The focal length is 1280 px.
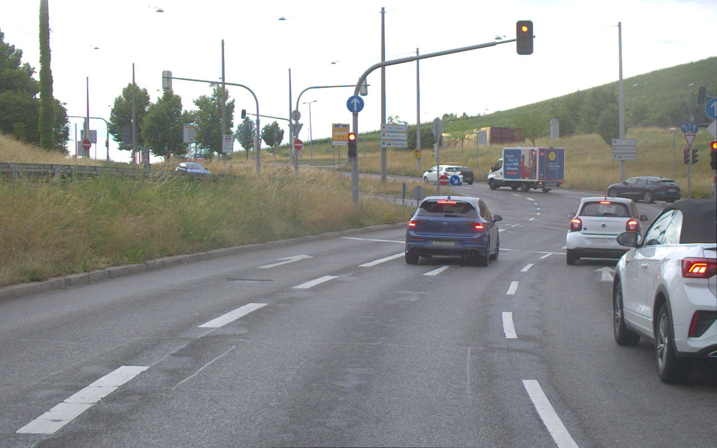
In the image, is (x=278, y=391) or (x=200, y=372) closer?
(x=278, y=391)

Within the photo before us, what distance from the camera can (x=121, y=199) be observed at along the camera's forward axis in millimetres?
25544

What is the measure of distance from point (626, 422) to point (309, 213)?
1073 inches

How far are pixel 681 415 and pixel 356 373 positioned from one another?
2809mm

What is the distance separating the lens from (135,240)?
23129 mm

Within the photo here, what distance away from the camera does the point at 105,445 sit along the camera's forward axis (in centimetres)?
766

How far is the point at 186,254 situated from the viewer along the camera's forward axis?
25.1m

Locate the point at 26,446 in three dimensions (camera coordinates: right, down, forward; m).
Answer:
(-1.94, 1.33, 7.55)

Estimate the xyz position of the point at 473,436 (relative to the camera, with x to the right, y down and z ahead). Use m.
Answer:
(0.75, 1.37, 8.13)

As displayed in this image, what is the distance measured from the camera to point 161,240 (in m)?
23.2

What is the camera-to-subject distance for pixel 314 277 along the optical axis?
21.7 metres

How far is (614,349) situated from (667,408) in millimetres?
3325

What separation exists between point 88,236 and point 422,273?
6.11 m

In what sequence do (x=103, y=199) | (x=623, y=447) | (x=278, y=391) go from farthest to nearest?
(x=103, y=199) → (x=278, y=391) → (x=623, y=447)

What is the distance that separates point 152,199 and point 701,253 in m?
18.6

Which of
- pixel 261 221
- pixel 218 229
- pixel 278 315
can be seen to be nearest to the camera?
pixel 278 315

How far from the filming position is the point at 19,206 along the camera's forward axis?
65.5 feet

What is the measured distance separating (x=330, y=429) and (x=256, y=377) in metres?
2.26

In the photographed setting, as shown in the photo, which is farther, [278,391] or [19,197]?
[19,197]

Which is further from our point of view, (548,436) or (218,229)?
(218,229)

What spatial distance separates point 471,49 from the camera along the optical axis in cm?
4093

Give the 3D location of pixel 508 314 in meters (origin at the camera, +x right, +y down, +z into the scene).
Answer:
(1.91, 1.18, 16.06)

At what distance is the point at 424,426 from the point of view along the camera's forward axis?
8.50 m
